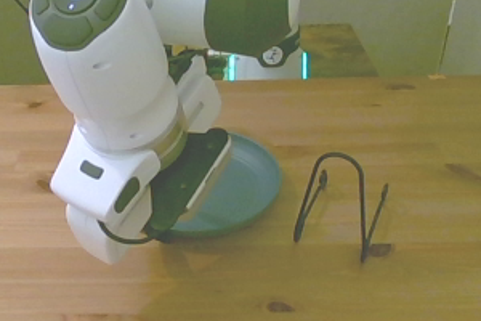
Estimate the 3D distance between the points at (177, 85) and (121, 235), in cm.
14.5
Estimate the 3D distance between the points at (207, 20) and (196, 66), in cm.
13.5
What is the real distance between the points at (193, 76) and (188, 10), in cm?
12.5
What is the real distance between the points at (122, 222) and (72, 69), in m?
0.188
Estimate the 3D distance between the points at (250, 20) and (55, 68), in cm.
14.4
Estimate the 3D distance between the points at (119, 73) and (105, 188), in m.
0.118
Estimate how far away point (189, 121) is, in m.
0.598
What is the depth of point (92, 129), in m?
0.487
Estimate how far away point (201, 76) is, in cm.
58.4
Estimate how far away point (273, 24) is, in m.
0.461
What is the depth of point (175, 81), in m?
0.568
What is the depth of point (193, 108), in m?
0.598
